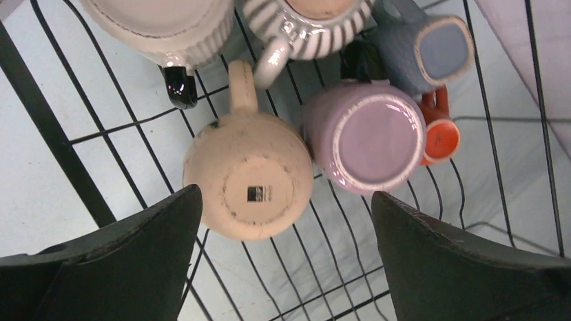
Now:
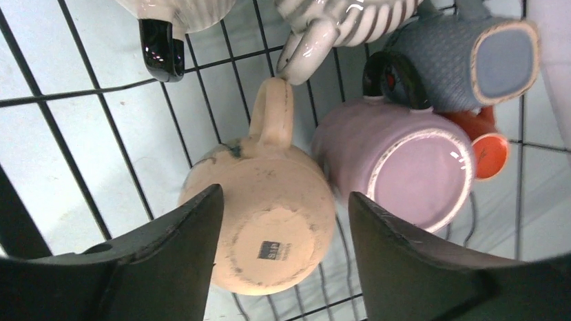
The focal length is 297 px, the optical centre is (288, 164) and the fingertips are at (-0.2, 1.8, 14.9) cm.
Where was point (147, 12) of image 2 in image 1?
[168, 62]
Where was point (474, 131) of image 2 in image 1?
[429, 119]
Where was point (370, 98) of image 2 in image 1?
[346, 80]
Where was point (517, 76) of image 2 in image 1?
[456, 60]
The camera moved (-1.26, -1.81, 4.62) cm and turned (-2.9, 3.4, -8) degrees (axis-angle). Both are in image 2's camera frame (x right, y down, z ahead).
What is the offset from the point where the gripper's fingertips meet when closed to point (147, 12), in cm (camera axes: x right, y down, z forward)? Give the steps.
Same point in image 1: (168, 62)
Lens distortion: small
Without the rotation = (168, 62) rotated by (2.9, -3.4, 8) degrees = (162, 24)
Shift in x = 162 - 147 = 15 px
Pixels from centre = 162 - 288 = -126 px
Depth = (focal length * move right - pixels from centre * move ahead) / shift = (297 * (-1.26) - (-126) * 4.62) / 15 = (-374.22 - (-582.12)) / 15 = 207.9 / 15 = 13.9 cm
Right of the camera = (x - centre x) * depth / focal length = (147 - 288) * 13.9 / 297 = -6.6 cm
Down from the camera = (y - centre y) * depth / focal length = (12 - 164) * 13.9 / 297 = -7.1 cm
From the fingertips = (right, down, depth) - fingertips = (-6.6, -7.1, 13.9) - (-0.2, 1.8, 14.9) = (-6.4, -8.9, -1.0) cm
Between the fingers? no
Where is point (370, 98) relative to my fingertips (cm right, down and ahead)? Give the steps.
Same point in image 1: (346, 80)
Lens distortion: small
Without the rotation = (346, 80) rotated by (2.9, -3.4, 8) degrees = (341, 72)
Shift in x = 341 - 370 = -29 px
Pixels from centre = 341 - 288 = 53 px
Depth = (focal length * move right - pixels from centre * move ahead) / shift = (297 * (-1.26) - 53 * 4.62) / (-29) = (-374.22 - 244.86) / (-29) = -619.08 / (-29) = 21.3 cm
Right of the camera = (x - centre x) * depth / focal length = (370 - 288) * 21.3 / 297 = 5.9 cm
Down from the camera = (y - centre y) * depth / focal length = (98 - 164) * 21.3 / 297 = -4.7 cm
From the fingertips = (right, down, depth) - fingertips = (5.9, -4.7, 21.3) - (-0.2, 1.8, 14.9) = (6.1, -6.5, 6.4) cm
Between the fingers? no
